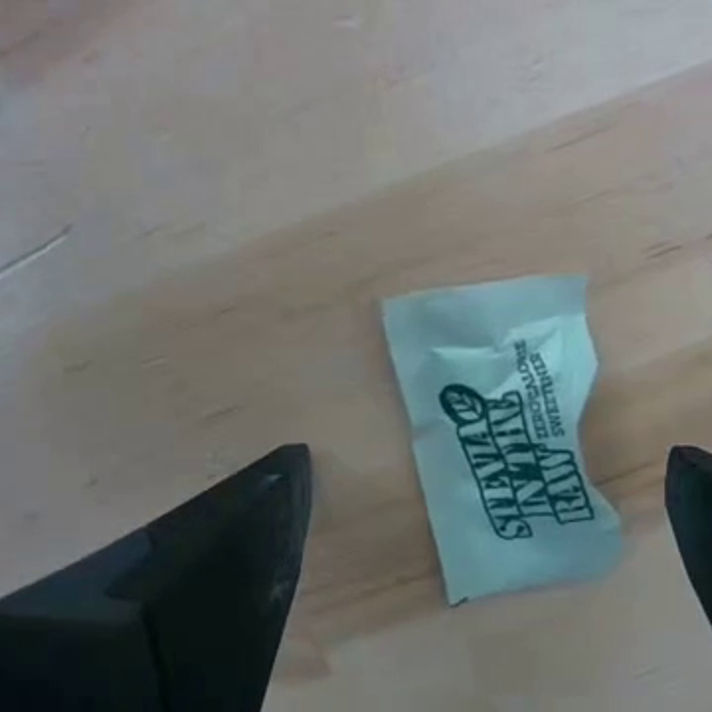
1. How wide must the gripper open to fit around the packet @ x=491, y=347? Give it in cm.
~2.7 cm
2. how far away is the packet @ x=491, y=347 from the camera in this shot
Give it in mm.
~105 mm
